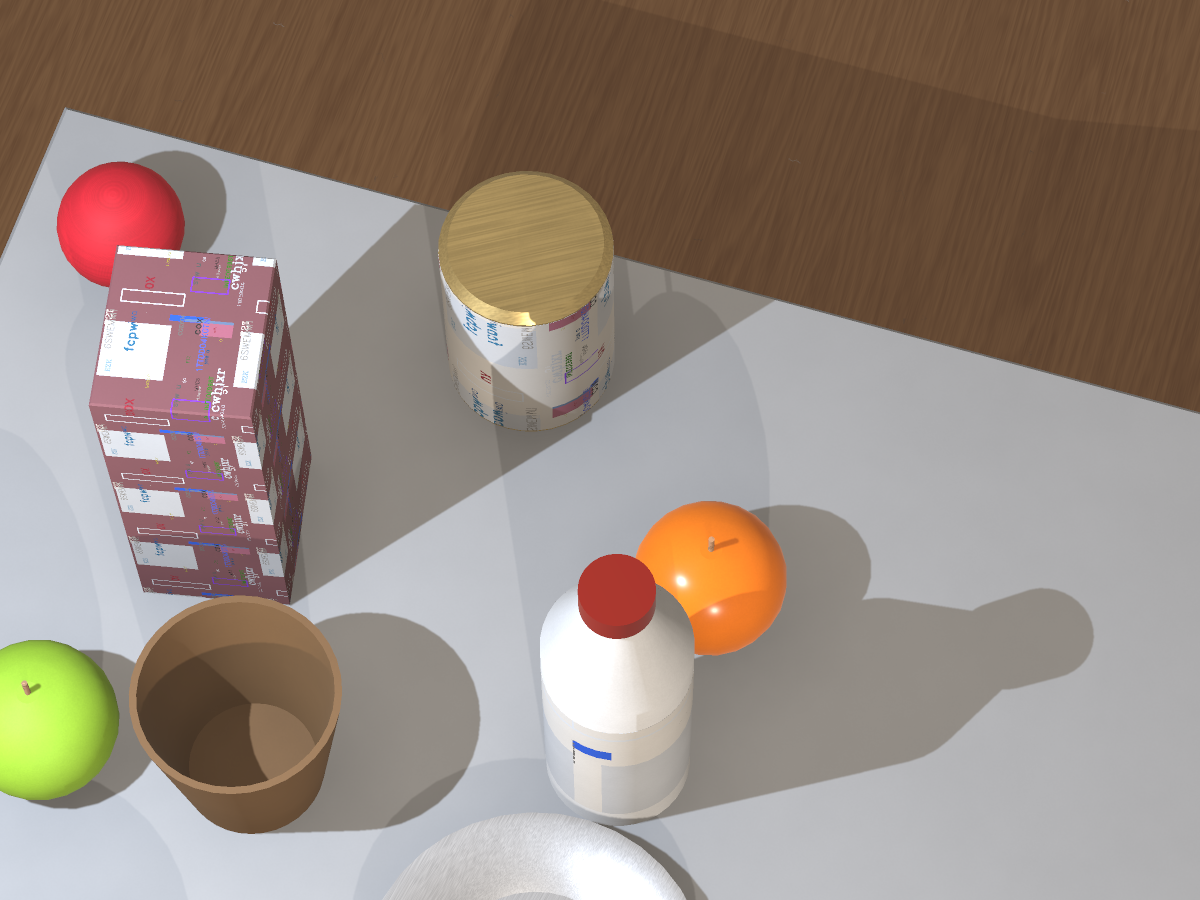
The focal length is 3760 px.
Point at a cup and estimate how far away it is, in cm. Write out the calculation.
Position in the image: (239, 709)
Edge pixels: (205, 817), (258, 597)
Size in the image = √((258 − 205)² + (817 − 597)²) = 226 px
Real size ≈ 9.5 cm
Distance from the camera = focal length × real size ÷ size in the image = 3760 × 9.5 ÷ 226 = 158.1 cm
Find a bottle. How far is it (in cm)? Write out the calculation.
Position in the image: (617, 693)
Edge pixels: (542, 690), (692, 690)
Size in the image = 692 − 542 = 150 px
Real size ≈ 5.9 cm
Distance from the camera = focal length × real size ÷ size in the image = 3760 × 5.9 ÷ 150 = 147.9 cm
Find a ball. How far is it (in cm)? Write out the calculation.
Position in the image: (117, 217)
Edge pixels: (61, 248), (172, 189)
Size in the image = √((172 − 61)² + (248 − 189)²) = 126 px
Real size ≈ 5.6 cm
Distance from the camera = focal length × real size ÷ size in the image = 3760 × 5.6 ÷ 126 = 167.1 cm
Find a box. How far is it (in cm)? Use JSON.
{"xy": [202, 422], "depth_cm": 147.1}
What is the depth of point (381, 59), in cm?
250.3
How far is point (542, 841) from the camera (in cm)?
157.1
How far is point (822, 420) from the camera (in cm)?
166.8
